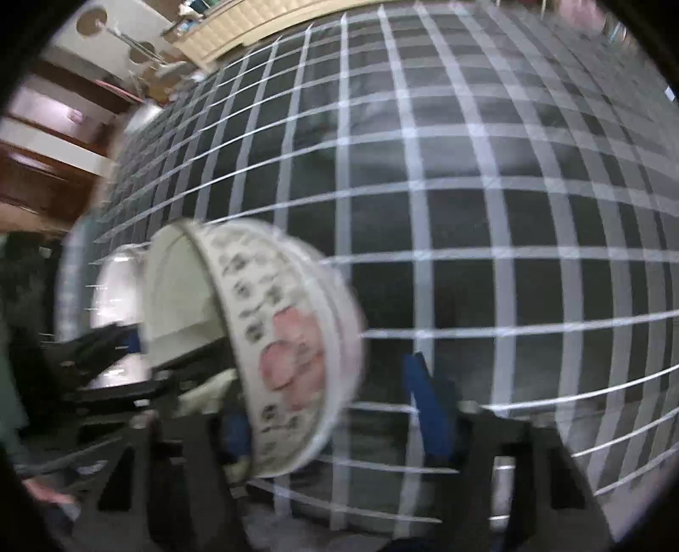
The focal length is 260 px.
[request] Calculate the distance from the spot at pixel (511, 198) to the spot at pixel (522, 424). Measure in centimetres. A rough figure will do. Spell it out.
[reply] Fourteen centimetres.
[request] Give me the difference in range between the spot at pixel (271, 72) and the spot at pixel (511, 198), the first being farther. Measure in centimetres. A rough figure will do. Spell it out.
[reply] Nine centimetres.
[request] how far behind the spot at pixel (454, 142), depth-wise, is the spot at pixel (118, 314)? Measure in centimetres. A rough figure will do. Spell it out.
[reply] Ten centimetres.
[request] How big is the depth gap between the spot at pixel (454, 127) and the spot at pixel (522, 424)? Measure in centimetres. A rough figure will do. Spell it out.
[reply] Nine centimetres.
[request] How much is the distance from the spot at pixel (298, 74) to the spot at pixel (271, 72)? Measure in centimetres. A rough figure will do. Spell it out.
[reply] Five centimetres.
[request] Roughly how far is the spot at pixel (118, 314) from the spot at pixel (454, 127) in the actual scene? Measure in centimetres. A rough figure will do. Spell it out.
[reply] Forty-two centimetres.
